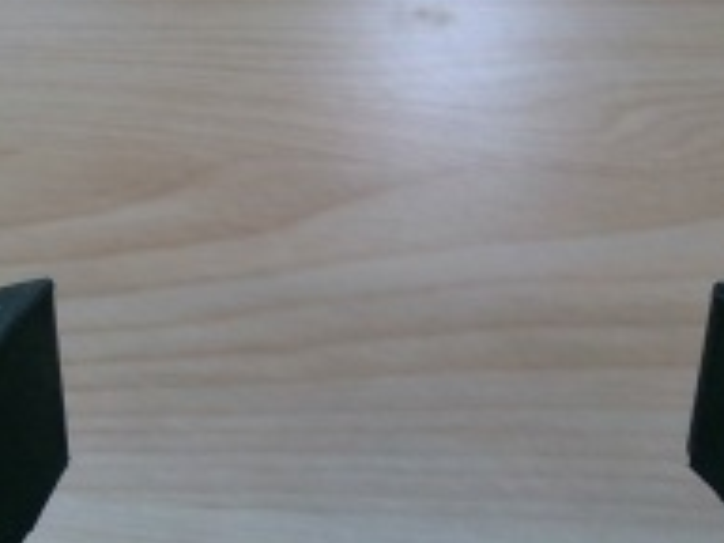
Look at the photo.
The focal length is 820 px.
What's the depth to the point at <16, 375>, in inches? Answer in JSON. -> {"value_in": 3.0}
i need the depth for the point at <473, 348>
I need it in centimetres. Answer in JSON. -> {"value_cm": 16.4}
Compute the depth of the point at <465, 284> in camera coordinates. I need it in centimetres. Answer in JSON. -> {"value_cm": 17.4}
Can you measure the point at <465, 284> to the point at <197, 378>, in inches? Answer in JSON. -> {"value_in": 2.3}
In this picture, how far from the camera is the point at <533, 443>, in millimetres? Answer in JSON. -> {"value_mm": 152}
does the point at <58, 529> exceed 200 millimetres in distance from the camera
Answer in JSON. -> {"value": false}
